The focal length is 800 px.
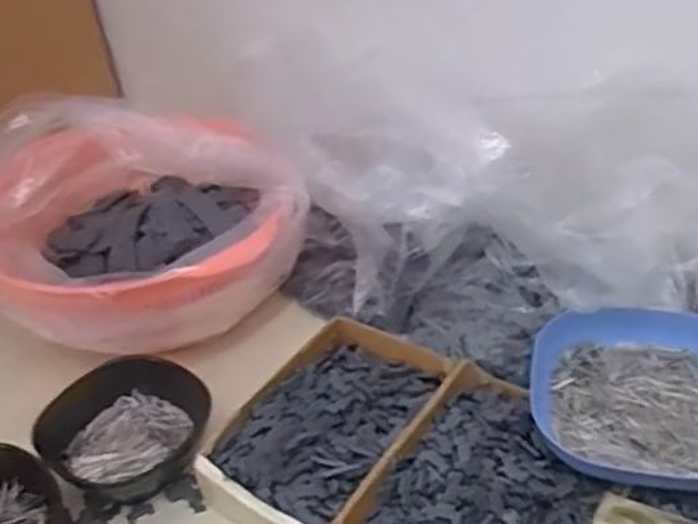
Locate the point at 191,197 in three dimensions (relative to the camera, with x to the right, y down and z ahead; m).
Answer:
(-0.131, -0.054, 0.677)

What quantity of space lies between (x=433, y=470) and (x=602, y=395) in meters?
0.12

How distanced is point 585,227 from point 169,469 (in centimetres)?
32.2

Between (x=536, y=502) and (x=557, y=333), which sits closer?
(x=536, y=502)

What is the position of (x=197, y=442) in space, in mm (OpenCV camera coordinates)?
(-98, 117, 522)

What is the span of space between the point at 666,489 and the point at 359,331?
0.25 metres

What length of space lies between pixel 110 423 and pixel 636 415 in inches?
14.13

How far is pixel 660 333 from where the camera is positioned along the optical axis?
54.2cm

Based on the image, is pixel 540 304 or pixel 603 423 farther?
pixel 540 304

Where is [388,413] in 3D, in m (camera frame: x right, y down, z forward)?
(0.027, 0.105, 0.553)

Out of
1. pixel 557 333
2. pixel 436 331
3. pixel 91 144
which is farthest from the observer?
pixel 91 144

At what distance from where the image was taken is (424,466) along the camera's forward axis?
0.49 m

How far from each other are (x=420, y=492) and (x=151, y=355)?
0.23m

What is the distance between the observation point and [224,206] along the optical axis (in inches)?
26.36

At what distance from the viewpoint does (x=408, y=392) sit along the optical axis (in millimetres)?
567

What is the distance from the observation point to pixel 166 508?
1.771 ft

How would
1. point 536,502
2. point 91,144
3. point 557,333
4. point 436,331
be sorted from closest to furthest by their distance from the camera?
point 536,502 < point 557,333 < point 436,331 < point 91,144

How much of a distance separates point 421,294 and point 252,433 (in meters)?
0.17

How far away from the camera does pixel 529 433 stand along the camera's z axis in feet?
1.66

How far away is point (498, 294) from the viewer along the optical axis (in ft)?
1.94

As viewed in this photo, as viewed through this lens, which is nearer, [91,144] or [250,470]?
[250,470]

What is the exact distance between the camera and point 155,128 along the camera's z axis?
0.69 meters

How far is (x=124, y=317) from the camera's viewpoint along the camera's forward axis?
0.57 m
